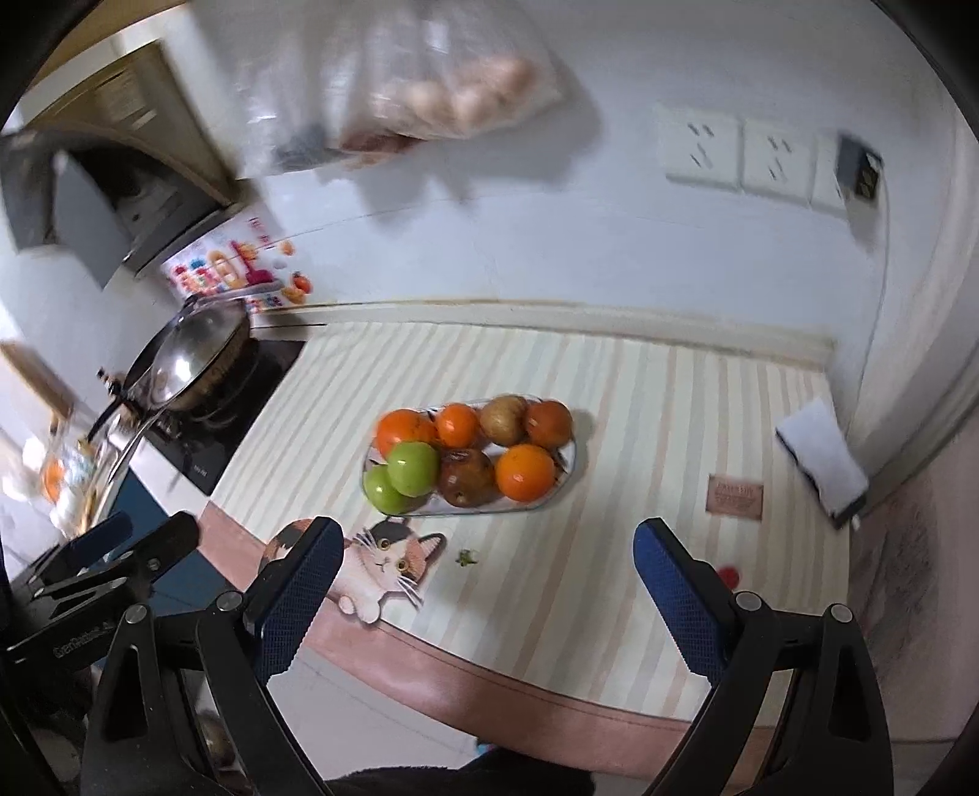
When the brown label seen at <729, 496> and the large orange seen at <525, 471> are slid together sideways, which edge of the brown label seen at <729, 496> makes contact, left or right?
[A] left
[B] right
Answer: [A] left
If you cropped inward from the left edge of this photo, which would be cut off first, the dark brown fruit seen at <467, 479> or the brown label seen at <729, 496>?
[A] the dark brown fruit
[B] the brown label
Answer: [A] the dark brown fruit
